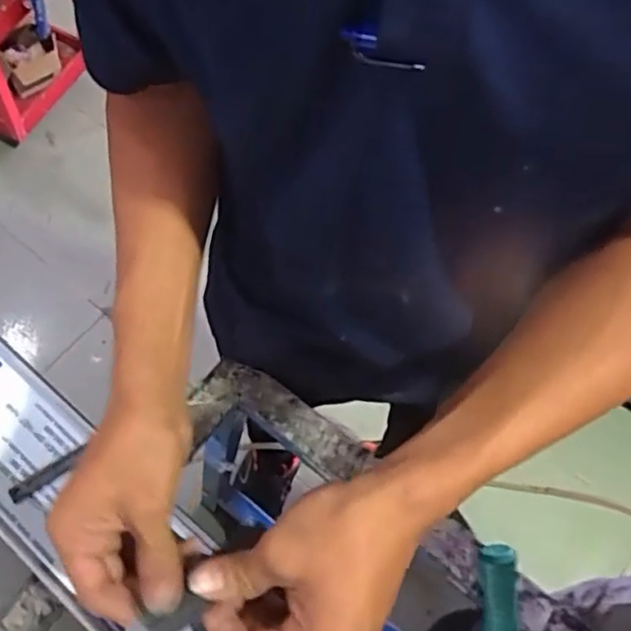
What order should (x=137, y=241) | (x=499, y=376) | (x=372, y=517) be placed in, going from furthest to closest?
1. (x=137, y=241)
2. (x=499, y=376)
3. (x=372, y=517)

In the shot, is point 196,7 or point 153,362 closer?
point 196,7

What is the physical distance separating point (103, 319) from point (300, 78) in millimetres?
1267

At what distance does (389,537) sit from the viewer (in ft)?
1.164

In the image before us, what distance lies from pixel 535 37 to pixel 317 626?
11.30 inches

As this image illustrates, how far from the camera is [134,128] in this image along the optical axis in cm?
43.8

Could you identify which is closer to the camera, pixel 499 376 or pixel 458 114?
pixel 458 114

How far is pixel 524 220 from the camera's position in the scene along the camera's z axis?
34.6 cm

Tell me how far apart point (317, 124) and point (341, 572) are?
0.745ft

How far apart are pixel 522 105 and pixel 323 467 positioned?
1.439 feet

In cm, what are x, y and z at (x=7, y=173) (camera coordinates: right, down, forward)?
(-82.8, -38.2, 162.5)

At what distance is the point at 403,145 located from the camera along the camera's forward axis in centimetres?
30.3

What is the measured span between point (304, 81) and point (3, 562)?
1.320m

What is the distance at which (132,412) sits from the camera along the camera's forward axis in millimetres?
382

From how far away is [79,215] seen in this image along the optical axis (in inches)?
63.11

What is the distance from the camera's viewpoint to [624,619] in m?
0.861

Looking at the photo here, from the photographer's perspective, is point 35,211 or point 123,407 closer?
point 123,407

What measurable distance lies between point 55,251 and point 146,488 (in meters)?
1.341

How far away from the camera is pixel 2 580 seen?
4.118 ft

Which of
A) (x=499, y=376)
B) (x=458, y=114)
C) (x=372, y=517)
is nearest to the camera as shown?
(x=458, y=114)

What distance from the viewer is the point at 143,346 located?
0.405 m

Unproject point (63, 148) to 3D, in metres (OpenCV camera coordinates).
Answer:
(-0.689, -0.456, 1.670)

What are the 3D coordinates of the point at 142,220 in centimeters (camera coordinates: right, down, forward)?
(-12.0, -6.6, 43.4)
